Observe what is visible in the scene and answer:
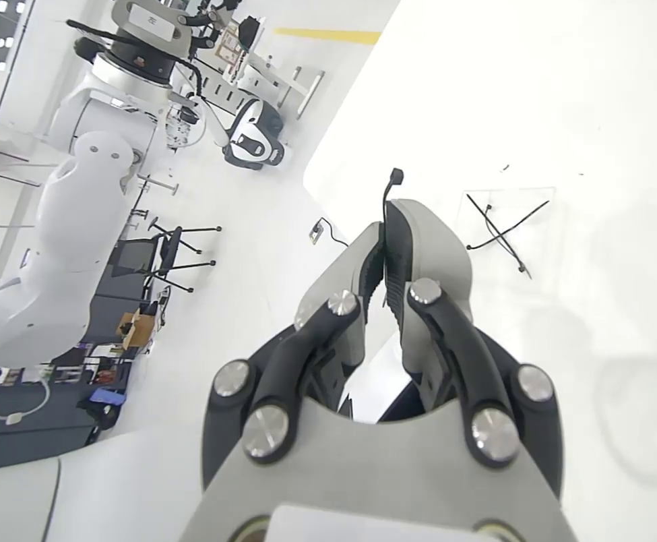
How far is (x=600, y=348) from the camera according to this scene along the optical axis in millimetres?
213

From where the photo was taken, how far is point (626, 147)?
0.205 meters

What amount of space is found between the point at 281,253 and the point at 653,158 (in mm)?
2183

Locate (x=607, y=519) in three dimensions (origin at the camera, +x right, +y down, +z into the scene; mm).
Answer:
(190, 167, 203)

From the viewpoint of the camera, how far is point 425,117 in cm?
41.5

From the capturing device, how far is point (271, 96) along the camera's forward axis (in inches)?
120.00

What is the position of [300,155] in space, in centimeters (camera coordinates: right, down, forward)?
(-21.0, -95.0, 239.3)

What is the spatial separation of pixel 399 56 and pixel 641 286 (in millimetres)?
536

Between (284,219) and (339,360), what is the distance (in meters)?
2.357

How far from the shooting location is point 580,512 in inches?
8.53

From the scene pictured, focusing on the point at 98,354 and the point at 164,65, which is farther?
the point at 98,354

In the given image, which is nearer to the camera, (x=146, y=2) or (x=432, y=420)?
(x=432, y=420)

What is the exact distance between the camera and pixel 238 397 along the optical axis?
0.077 metres

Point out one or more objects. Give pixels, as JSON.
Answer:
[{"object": "crossed spare ties", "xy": [506, 230]}]

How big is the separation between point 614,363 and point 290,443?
26.5 cm

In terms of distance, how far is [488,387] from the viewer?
0.064m

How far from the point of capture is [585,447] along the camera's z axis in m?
0.217

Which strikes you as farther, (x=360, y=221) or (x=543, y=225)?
(x=360, y=221)
